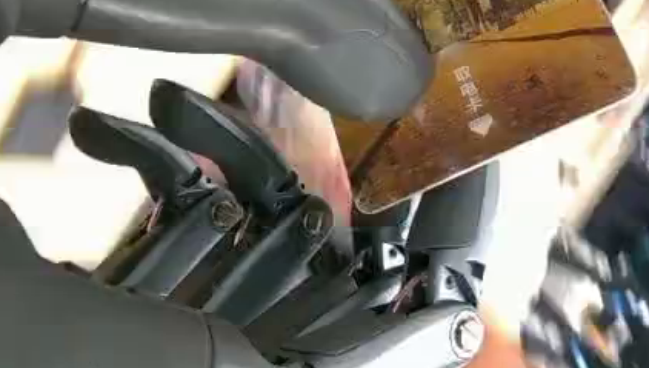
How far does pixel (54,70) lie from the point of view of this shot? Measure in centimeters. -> 52.5 cm
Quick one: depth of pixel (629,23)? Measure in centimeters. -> 282.5 cm
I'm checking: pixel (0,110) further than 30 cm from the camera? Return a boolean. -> true
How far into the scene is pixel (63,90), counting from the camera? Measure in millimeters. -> 539 mm
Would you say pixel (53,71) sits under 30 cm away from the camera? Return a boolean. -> false
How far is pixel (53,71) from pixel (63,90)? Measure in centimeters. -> 1.9 cm
